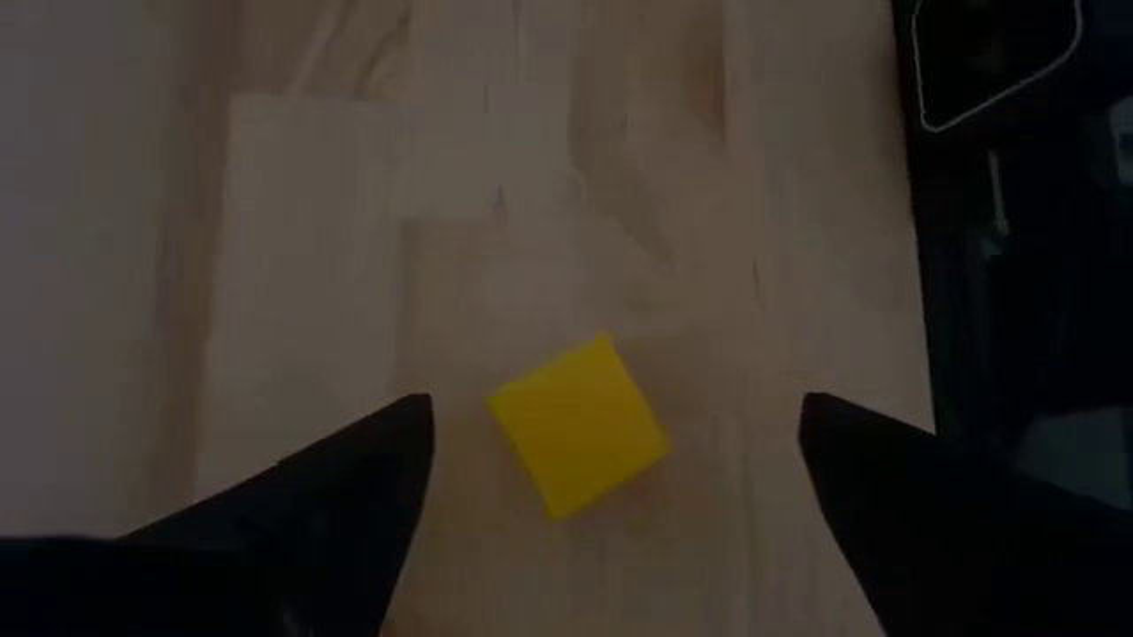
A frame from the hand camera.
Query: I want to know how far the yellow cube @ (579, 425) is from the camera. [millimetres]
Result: Approx. 129 millimetres
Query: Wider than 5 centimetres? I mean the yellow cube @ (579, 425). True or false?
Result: False
